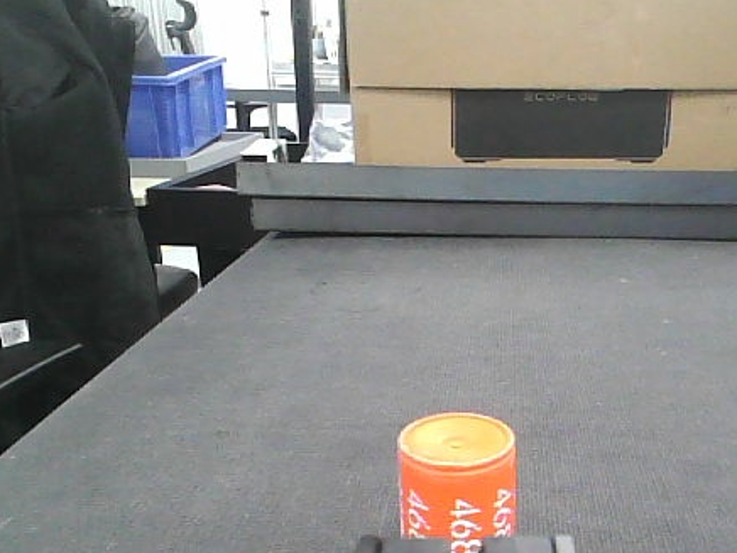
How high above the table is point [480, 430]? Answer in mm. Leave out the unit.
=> 83
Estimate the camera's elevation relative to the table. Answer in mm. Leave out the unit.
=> 231
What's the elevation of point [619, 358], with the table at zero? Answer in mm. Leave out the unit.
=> 0
